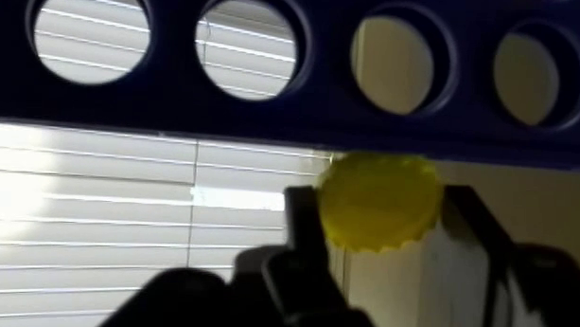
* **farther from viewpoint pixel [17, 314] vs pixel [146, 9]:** pixel [17, 314]
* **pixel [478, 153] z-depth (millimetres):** 169
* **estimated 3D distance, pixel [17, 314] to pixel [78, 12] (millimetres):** 276
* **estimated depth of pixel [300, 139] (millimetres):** 158
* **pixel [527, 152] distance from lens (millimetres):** 173
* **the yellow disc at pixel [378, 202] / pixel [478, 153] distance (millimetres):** 28
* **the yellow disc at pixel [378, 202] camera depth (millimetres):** 163
